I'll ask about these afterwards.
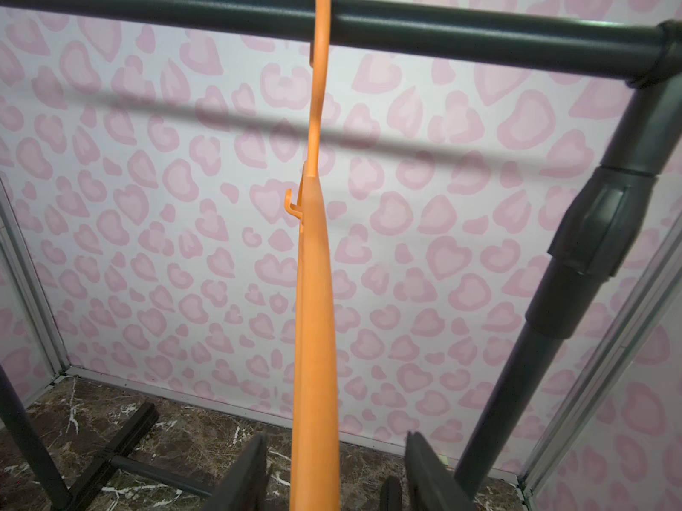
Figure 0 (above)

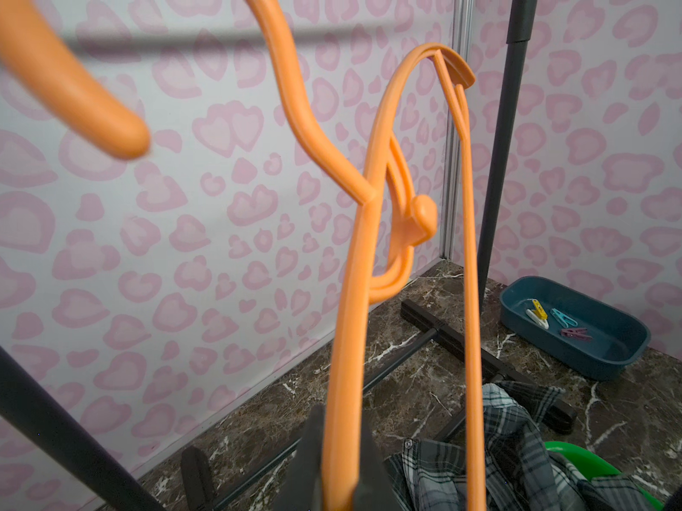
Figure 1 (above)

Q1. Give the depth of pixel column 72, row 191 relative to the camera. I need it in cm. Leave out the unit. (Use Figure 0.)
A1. 55.2

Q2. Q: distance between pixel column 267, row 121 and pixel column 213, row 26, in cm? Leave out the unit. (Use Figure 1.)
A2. 14.2

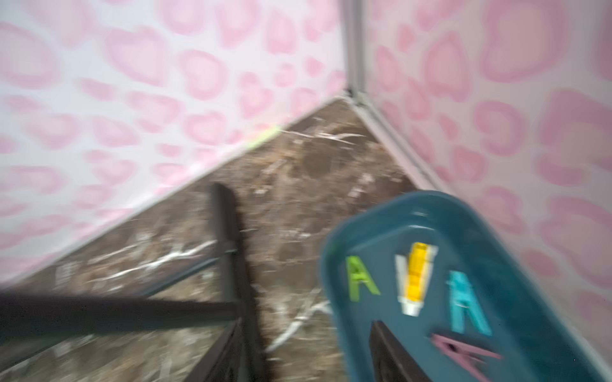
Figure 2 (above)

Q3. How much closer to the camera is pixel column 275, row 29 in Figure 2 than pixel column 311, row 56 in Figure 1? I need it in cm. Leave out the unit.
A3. 19.7

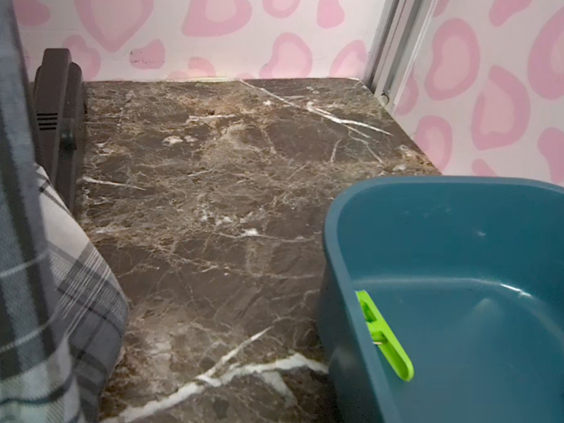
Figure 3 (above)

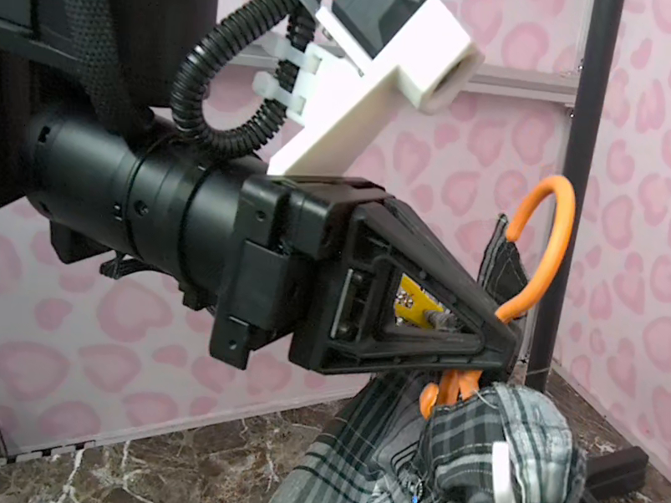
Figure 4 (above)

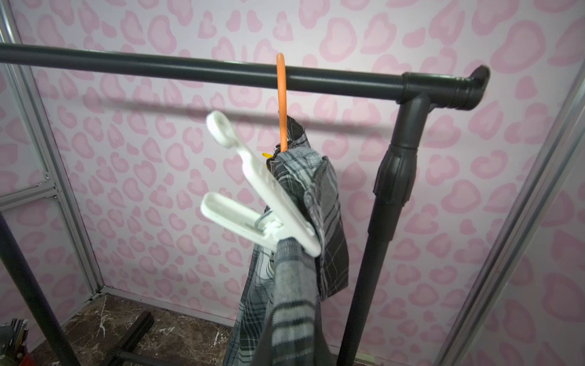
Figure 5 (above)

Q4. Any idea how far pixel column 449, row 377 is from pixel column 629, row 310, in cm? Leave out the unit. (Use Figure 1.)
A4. 46.2

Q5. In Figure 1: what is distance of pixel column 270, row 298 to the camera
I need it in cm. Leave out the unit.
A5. 62.6

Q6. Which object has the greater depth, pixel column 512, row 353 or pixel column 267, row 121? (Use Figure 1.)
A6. pixel column 512, row 353

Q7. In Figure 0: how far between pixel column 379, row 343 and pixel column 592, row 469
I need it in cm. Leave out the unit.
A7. 42.9

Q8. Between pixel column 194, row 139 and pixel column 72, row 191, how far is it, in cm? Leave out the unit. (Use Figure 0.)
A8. 29.1

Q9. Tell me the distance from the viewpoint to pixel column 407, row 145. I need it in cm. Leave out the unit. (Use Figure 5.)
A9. 17.6

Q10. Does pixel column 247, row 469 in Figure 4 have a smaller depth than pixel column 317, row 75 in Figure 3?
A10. Nope

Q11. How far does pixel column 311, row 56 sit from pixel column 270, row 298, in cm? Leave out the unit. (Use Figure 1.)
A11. 45.2

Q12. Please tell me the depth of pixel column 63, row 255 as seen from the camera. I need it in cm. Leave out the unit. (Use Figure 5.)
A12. 67.6

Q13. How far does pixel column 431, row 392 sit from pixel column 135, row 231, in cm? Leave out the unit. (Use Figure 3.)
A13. 18.0

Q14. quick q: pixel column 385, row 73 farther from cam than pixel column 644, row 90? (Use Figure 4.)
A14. Nope

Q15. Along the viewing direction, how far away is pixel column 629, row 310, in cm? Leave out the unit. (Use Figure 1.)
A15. 67.9

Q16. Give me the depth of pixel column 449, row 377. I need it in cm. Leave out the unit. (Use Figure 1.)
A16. 61.0

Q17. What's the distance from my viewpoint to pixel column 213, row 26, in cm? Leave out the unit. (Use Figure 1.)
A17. 41.8

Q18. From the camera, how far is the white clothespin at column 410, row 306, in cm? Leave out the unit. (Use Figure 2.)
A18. 23.0

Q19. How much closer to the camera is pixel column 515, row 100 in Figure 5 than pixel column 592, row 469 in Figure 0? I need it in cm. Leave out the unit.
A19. 16.1

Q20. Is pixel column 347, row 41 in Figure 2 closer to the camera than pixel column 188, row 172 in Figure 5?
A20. Yep

